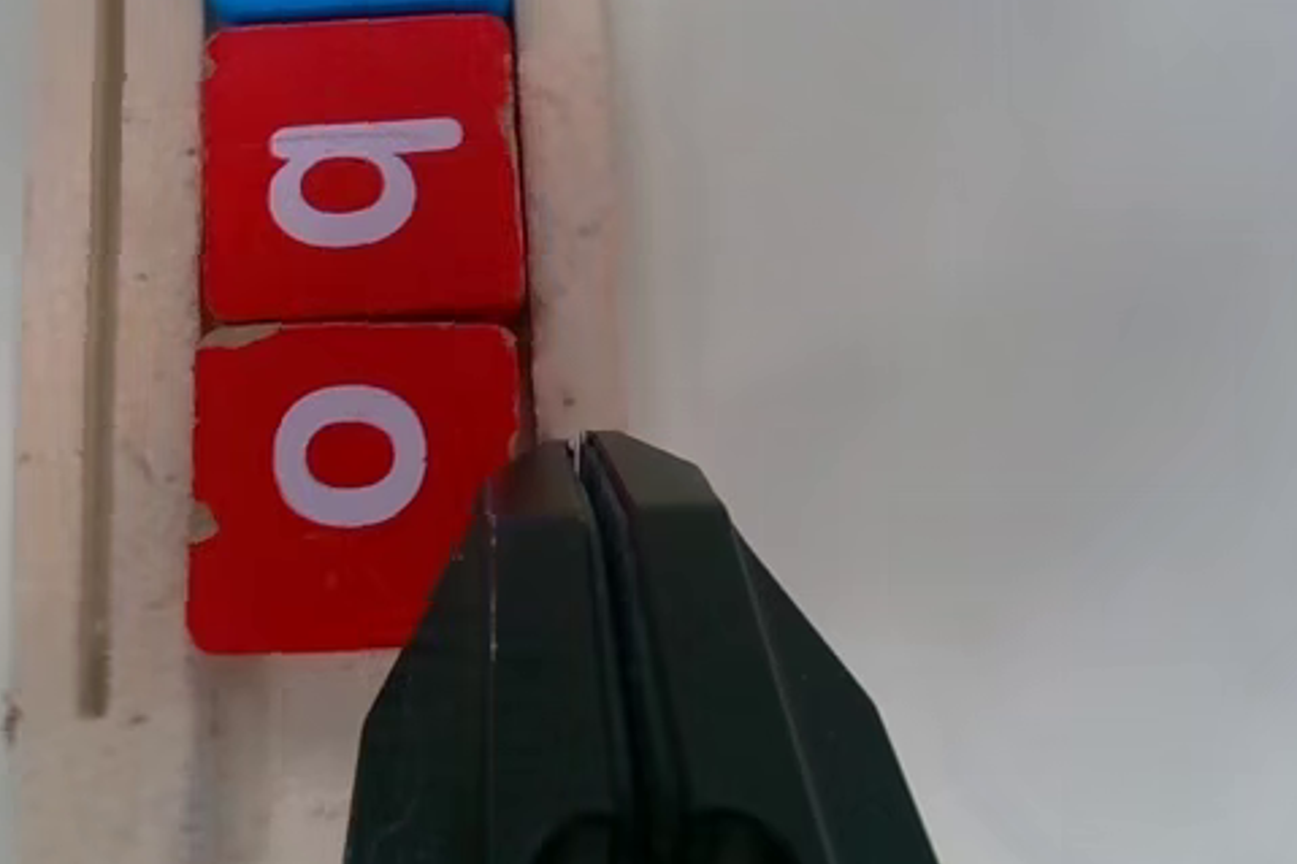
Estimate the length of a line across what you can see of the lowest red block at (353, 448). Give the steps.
Physical size ≈ 3.0 cm
Edges: (353, 326), (353, 648)
Size in the image = 648 - 326 = 322 px
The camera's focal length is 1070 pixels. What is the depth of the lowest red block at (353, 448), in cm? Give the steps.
Depth = focal length × physical size / size in the image = 1070 × 3.0 / 322 = 10.0 cm
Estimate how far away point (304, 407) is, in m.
0.101
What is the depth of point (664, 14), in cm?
12.1
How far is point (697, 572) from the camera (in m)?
0.071
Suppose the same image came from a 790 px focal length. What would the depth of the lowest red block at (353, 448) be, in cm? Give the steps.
Depth = focal length × physical size / size in the image = 790 × 3.0 / 322 = 7.4 cm
